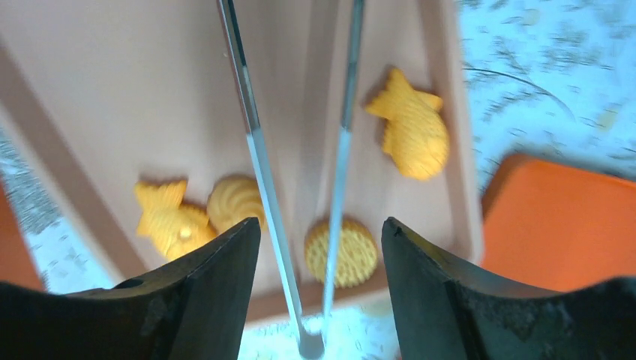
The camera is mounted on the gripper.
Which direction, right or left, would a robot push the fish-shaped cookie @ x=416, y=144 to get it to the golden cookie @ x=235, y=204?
left
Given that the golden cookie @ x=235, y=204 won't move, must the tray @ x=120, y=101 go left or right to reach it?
right
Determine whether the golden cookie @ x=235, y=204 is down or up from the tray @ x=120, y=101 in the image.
down
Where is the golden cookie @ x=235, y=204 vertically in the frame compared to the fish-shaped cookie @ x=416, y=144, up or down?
down
